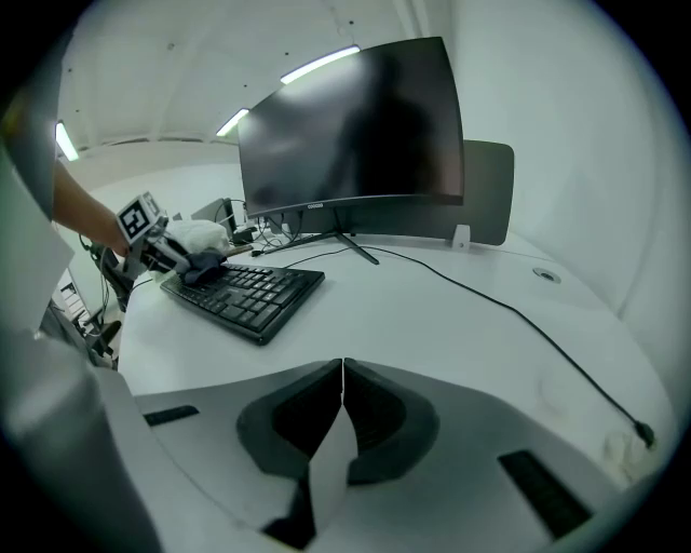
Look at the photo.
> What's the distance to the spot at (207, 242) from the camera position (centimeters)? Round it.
47 centimeters
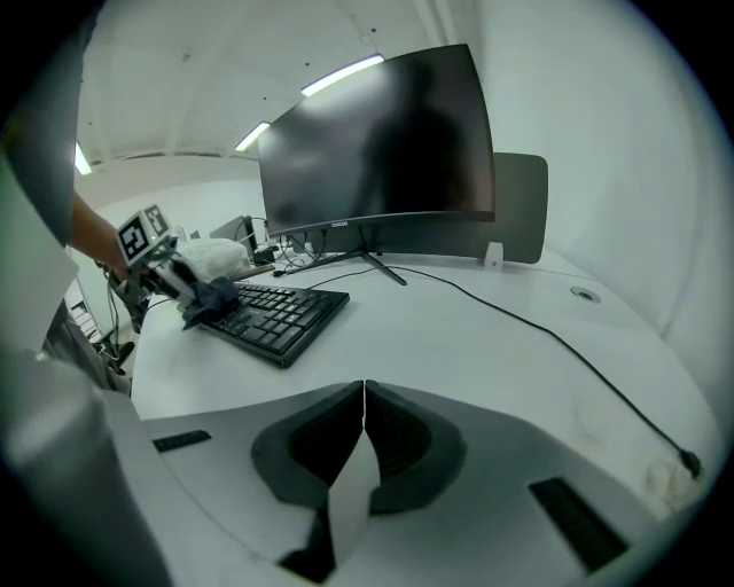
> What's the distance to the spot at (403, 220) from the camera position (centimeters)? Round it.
32 centimeters
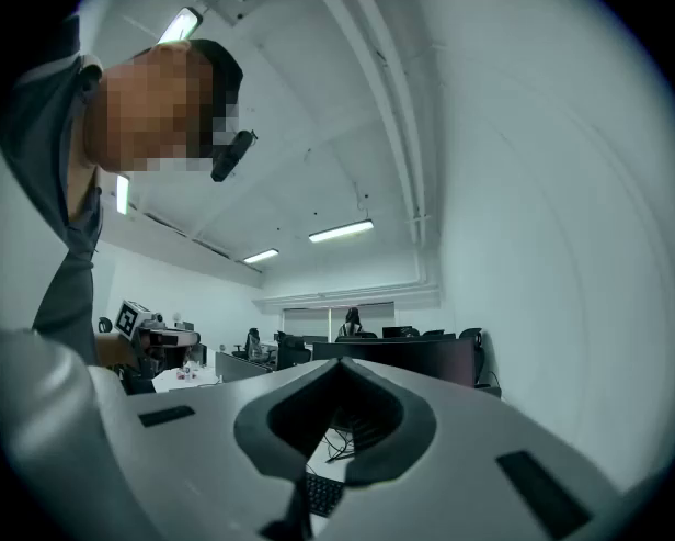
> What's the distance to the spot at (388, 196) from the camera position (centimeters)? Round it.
262 centimeters
